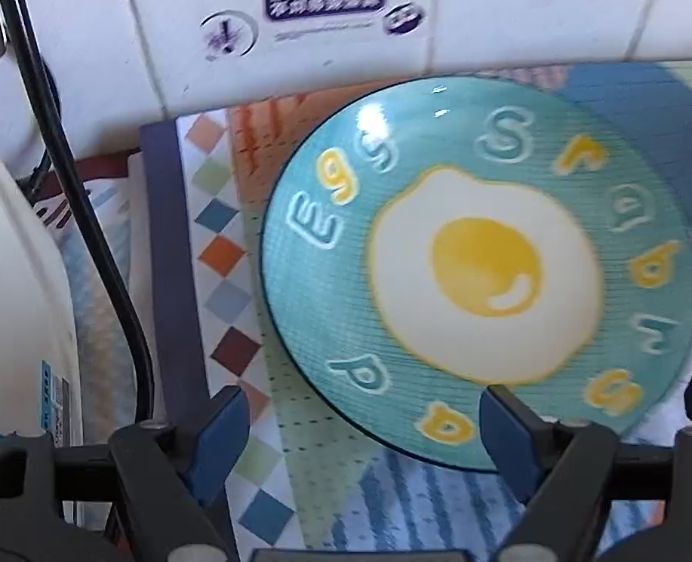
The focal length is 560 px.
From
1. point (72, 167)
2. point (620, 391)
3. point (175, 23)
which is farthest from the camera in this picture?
point (175, 23)

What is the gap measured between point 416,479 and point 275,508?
0.057 meters

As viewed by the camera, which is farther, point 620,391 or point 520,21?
point 520,21

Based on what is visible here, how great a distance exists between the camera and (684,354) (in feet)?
0.669

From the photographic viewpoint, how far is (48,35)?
0.724 ft

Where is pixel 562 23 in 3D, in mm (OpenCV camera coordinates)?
(124, -149, 284)

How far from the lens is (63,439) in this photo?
17.8 cm

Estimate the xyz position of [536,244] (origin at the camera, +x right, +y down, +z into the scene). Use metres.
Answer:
(0.092, -0.017, 0.262)

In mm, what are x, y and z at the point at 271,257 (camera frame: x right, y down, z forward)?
(-31, -10, 232)

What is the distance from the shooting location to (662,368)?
20.6 centimetres

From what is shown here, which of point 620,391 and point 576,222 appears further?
point 576,222

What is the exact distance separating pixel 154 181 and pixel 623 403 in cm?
23.9

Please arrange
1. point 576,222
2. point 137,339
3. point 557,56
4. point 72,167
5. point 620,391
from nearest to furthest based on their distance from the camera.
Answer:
point 72,167 → point 137,339 → point 620,391 → point 576,222 → point 557,56

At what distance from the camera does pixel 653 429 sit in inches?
8.70

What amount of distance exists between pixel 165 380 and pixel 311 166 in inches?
4.57

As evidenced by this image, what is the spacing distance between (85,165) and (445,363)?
217 mm

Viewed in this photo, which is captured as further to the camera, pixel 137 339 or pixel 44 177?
pixel 44 177

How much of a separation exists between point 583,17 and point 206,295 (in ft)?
0.846

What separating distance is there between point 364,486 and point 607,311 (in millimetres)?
135

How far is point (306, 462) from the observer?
0.217 m

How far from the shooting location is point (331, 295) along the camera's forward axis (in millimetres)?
246

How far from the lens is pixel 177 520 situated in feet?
0.230

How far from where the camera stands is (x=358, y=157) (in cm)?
26.9
